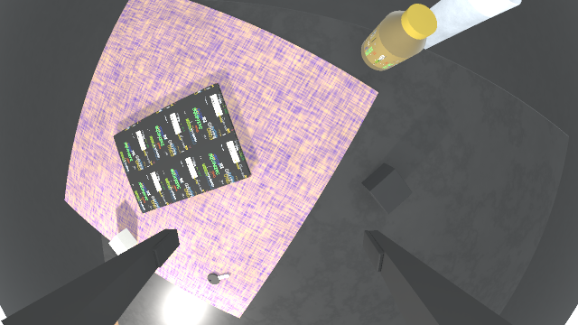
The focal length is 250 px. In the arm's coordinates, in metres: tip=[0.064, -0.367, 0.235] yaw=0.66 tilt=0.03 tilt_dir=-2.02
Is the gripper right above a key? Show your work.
Key: at (216, 278)
Going straight down, the gripper lands at: (286, 159)
Gap right in the image ≈ -0.112 m
Gap up in the image ≈ -0.183 m
Image right, in the arm's axes = (cos(yaw), sin(yaw)) = (cos(0.66), sin(0.66)) = (0.790, 0.613)
Image up, in the arm's axes = (-sin(yaw), cos(yaw)) = (-0.613, 0.790)
Move = gap right × image right + gap up × image up = -0.112 × (0.790, 0.613) + (-0.183) × (-0.613, 0.790) = (0.024, -0.213) m
New position = tip + move = (0.064, -0.367) + (0.024, -0.213) = (0.088, -0.580) m
Length of the move = √(0.024² + (-0.213)²) = 0.214 m
Lined up (within 0.02 m)? 0.214 ≥ 0.02, so no
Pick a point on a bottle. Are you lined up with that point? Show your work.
Bottle: at (398, 37)
Going straight down, the gripper lands at: (286, 159)
Gap right in the image ≈ 0.106 m
Gap up in the image ≈ 0.128 m
Image right, in the arm's axes = (cos(yaw), sin(yaw)) = (cos(0.66), sin(0.66)) = (0.790, 0.613)
Image up, in the arm's axes = (-sin(yaw), cos(yaw)) = (-0.613, 0.790)
Move = gap right × image right + gap up × image up = 0.106 × (0.790, 0.613) + 0.128 × (-0.613, 0.790) = (0.005, 0.166) m
New position = tip + move = (0.064, -0.367) + (0.005, 0.166) = (0.069, -0.201) m
Length of the move = √(0.005² + 0.166²) = 0.166 m
Lined up (within 0.02 m)? 0.166 ≥ 0.02, so no
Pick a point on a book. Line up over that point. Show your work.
Book: at (181, 151)
Going straight down, the gripper lands at: (286, 159)
Gap right in the image ≈ -0.137 m
Gap up in the image ≈ 0.015 m
Image right, in the arm's axes = (cos(yaw), sin(yaw)) = (cos(0.66), sin(0.66)) = (0.790, 0.613)
Image up, in the arm's axes = (-sin(yaw), cos(yaw)) = (-0.613, 0.790)
Move = gap right × image right + gap up × image up = -0.137 × (0.790, 0.613) + 0.015 × (-0.613, 0.790) = (-0.117, -0.072) m
New position = tip + move = (0.064, -0.367) + (-0.117, -0.072) = (-0.053, -0.439) m
Length of the move = √((-0.117)² + (-0.072)²) = 0.137 m
Lined up before moving (within 0.02 m)? 0.137 ≥ 0.02, so no
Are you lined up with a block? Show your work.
Block: at (123, 241)
Going straight down, the gripper lands at: (286, 159)
Gap right in the image ≈ -0.258 m
Gap up in the image ≈ -0.122 m
Image right, in the arm's axes = (cos(yaw), sin(yaw)) = (cos(0.66), sin(0.66)) = (0.790, 0.613)
Image up, in the arm's axes = (-sin(yaw), cos(yaw)) = (-0.613, 0.790)
Move = gap right × image right + gap up × image up = -0.258 × (0.790, 0.613) + (-0.122) × (-0.613, 0.790) = (-0.129, -0.255) m
New position = tip + move = (0.064, -0.367) + (-0.129, -0.255) = (-0.065, -0.622) m
Length of the move = √((-0.129)² + (-0.255)²) = 0.286 m
Lined up (within 0.02 m)? 0.286 ≥ 0.02, so no
